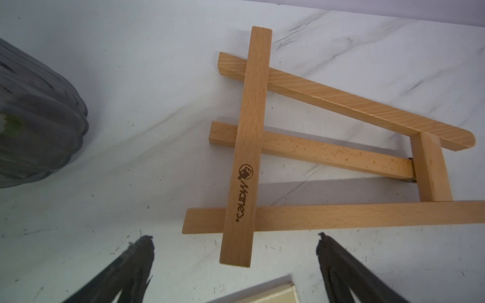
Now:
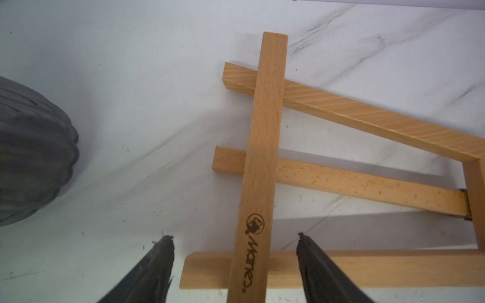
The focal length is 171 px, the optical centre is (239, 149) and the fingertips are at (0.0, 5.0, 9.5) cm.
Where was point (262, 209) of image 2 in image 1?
[251, 161]
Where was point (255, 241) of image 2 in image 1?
[245, 184]
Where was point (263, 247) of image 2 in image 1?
[252, 189]
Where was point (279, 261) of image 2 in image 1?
[265, 210]
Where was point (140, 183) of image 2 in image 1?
[144, 153]
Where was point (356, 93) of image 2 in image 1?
[329, 82]
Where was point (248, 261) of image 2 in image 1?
[240, 199]
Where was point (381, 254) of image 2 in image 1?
[346, 204]
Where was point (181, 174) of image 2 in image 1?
[181, 146]
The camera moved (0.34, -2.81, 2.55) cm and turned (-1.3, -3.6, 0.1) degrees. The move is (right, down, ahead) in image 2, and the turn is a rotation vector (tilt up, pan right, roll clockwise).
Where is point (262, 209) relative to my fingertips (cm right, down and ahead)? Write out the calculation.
Same point in image 1: (251, 161)
Lens distortion: small
With the camera's turn undone = (251, 161) rotated by (1.3, 3.6, -0.1) degrees = (262, 157)
Disparity in y = 157 − 209 = -52 px
Pixels from centre = 157 − 149 = 8 px
Depth = (focal length × move down − pixels from centre × move ahead) ÷ disparity = (171 × (-2.81) − 8 × 2.55) ÷ (-52) = (-480.51 − 20.4) ÷ (-52) = -500.91 ÷ (-52) = 9.6 cm
Right of the camera ≈ 1.3 cm
Down from the camera ≈ 3.2 cm
Offset = (right, down, depth) − fingertips = (1.3, 3.2, 9.6) − (0.0, 5.0, 9.5) = (1.3, -1.8, 0.1) cm
If I closed now, would that point be between the fingertips? maybe
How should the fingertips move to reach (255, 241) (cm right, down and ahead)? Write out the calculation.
Same point in image 1: (245, 184)
Lens distortion: small
With the camera's turn undone = (245, 184) rotated by (1.3, 3.6, -0.1) degrees = (256, 180)
Disparity in y = 180 − 241 = -61 px
Pixels from centre = 180 − 149 = 31 px
Depth = (focal length × move down − pixels from centre × move ahead) ÷ disparity = (171 × (-2.81) − 31 × 2.55) ÷ (-61) = (-480.51 − 79.05) ÷ (-61) = -559.56 ÷ (-61) = 9.2 cm
Right of the camera ≈ 0.9 cm
Down from the camera ≈ 4.6 cm
Offset = (right, down, depth) − fingertips = (0.9, 4.6, 9.2) − (0.0, 5.0, 9.5) = (0.9, -0.4, -0.3) cm
If I closed now, would that point be between the fingertips? yes
